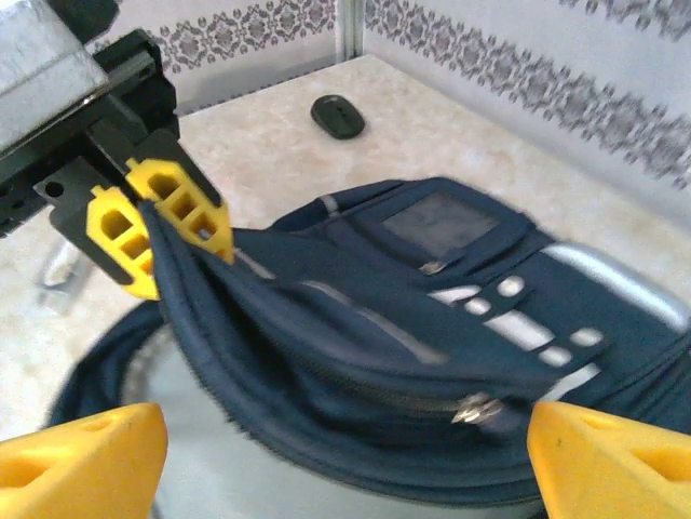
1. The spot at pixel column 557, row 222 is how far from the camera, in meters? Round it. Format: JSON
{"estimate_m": 0.49}
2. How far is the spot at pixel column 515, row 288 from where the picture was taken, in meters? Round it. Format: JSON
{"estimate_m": 0.30}
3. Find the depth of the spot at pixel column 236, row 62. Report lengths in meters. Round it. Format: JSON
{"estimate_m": 0.72}
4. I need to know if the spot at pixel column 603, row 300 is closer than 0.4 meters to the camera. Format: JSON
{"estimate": true}
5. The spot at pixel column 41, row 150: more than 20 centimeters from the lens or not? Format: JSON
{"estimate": false}
